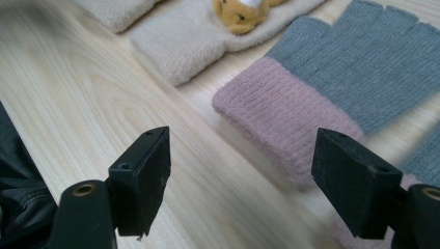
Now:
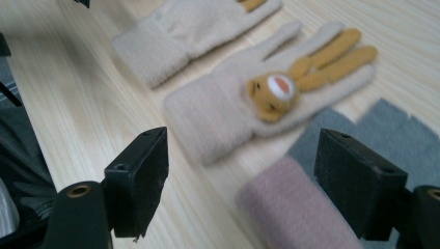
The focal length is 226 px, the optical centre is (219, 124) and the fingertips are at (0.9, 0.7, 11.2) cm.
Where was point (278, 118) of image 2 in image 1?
[250, 29]
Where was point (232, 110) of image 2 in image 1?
[201, 29]
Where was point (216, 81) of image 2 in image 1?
[183, 10]
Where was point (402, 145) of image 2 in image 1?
[381, 32]
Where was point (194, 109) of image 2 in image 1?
[161, 34]
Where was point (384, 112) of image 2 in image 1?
[359, 9]
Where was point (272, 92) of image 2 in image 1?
[239, 1]
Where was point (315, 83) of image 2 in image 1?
out of view
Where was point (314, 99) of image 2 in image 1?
[286, 9]
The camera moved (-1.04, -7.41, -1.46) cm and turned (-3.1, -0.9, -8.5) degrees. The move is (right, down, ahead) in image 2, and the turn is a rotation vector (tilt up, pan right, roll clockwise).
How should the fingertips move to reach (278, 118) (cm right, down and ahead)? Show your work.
In image 1: (250, 29)
Lens distortion: small
With the camera's turn undone = (250, 29) rotated by (3.1, 0.9, 8.5) degrees = (269, 20)
Parallax in y = 20 - 118 = -98 px
Pixels from centre = 20 - 124 = -104 px
Depth = (focal length * move down - pixels from centre * move ahead) / parallax = (226 * (-7.41) - (-104) * (-1.46)) / (-98) = (-1674.66 - 151.84) / (-98) = -1826.5 / (-98) = 18.6 cm
Right of the camera = (x - centre x) * depth / focal length = (278 - 219) * 18.6 / 226 = 4.9 cm
Down from the camera = (y - centre y) * depth / focal length = (118 - 124) * 18.6 / 226 = -0.5 cm
Offset = (right, down, depth) - fingertips = (4.9, -0.5, 18.6) - (0.9, 0.7, 11.2) = (4.0, -1.2, 7.4) cm
If I closed now, would that point be between the fingertips? no
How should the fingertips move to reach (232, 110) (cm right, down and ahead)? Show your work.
In image 1: (201, 29)
Lens distortion: small
With the camera's turn undone = (201, 29) rotated by (3.1, 0.9, 8.5) degrees = (220, 13)
Parallax in y = 13 - 110 = -97 px
Pixels from centre = 13 - 124 = -111 px
Depth = (focal length * move down - pixels from centre * move ahead) / parallax = (226 * (-7.41) - (-111) * (-1.46)) / (-97) = (-1674.66 - 162.06) / (-97) = -1836.72 / (-97) = 18.9 cm
Right of the camera = (x - centre x) * depth / focal length = (232 - 219) * 18.9 / 226 = 1.1 cm
Down from the camera = (y - centre y) * depth / focal length = (110 - 124) * 18.9 / 226 = -1.2 cm
Offset = (right, down, depth) - fingertips = (1.1, -1.2, 18.9) - (0.9, 0.7, 11.2) = (0.2, -1.9, 7.7) cm
If I closed now, would that point be between the fingertips? no
